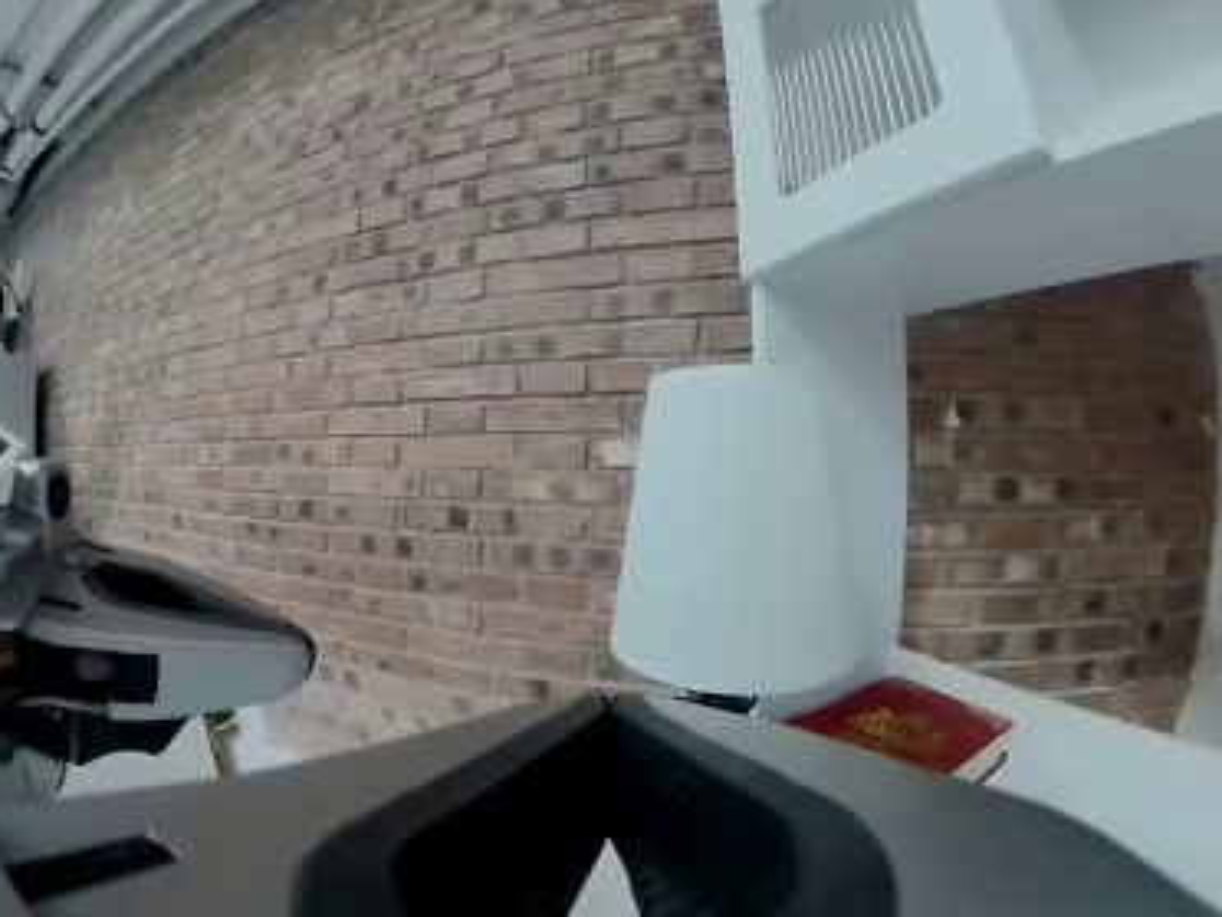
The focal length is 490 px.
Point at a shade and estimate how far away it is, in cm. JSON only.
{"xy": [737, 583], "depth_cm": 25.5}
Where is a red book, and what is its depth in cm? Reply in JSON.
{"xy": [898, 718], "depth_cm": 45.3}
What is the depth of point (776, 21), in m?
0.385
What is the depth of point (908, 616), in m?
0.659
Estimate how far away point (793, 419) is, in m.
0.270
